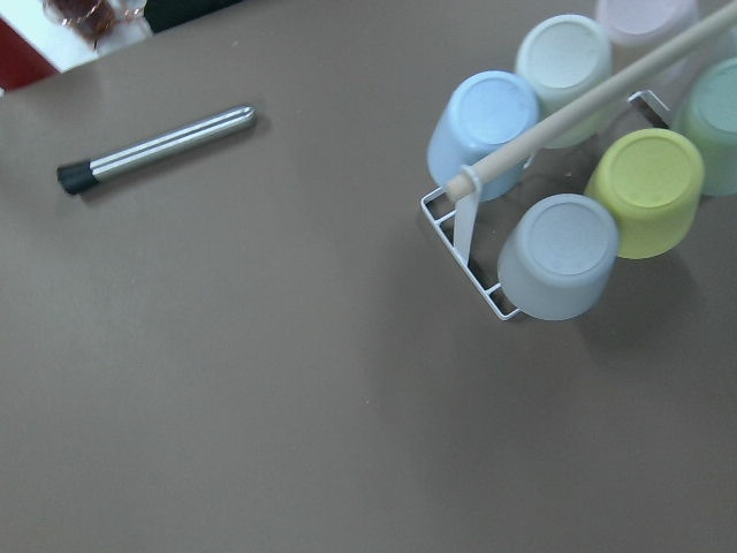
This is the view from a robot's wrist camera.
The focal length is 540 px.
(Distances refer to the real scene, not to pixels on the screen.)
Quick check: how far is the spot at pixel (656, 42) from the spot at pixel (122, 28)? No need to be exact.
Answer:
64 cm.
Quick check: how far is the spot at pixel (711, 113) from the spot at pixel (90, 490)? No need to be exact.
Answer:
56 cm.
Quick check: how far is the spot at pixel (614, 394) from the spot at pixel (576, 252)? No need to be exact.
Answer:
18 cm.
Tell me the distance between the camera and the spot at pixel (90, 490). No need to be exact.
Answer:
48 cm.
